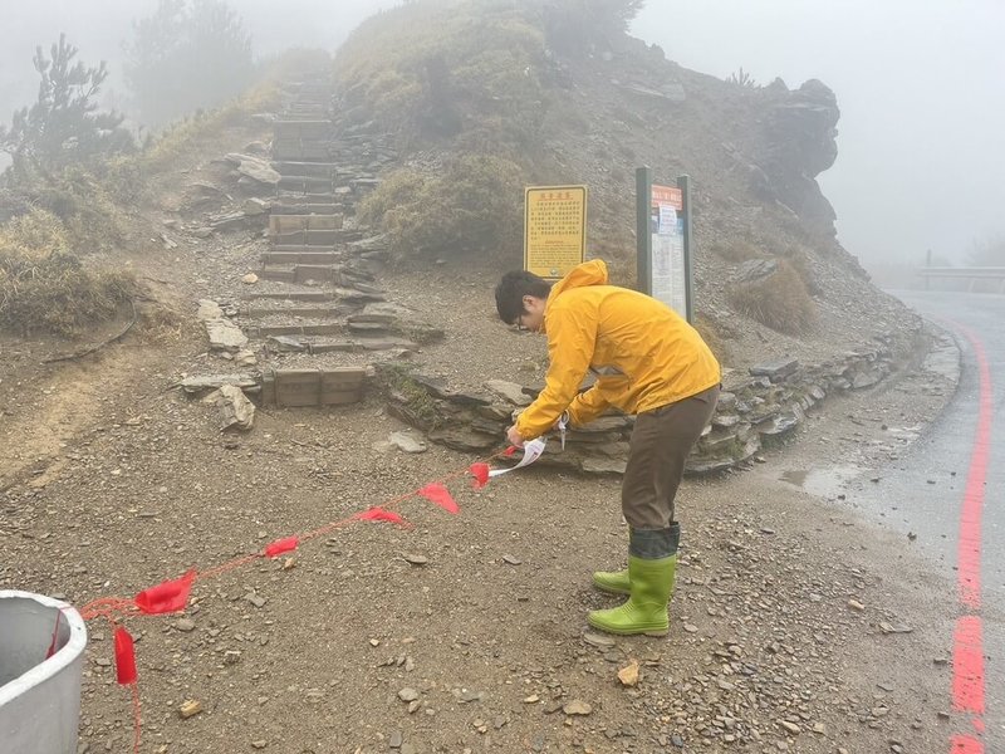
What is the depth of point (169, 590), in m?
2.60
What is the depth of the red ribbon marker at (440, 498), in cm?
393.2
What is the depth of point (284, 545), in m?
3.22
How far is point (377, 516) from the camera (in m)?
3.71
